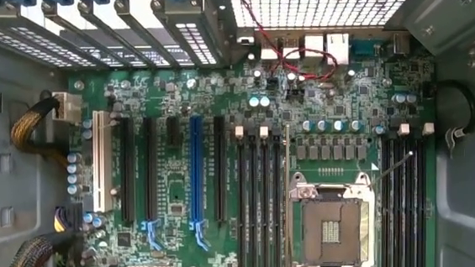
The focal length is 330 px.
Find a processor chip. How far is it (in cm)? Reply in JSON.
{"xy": [332, 222], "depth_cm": 28.9}
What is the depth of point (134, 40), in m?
0.227
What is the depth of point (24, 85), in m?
0.251
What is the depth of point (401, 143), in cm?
28.3
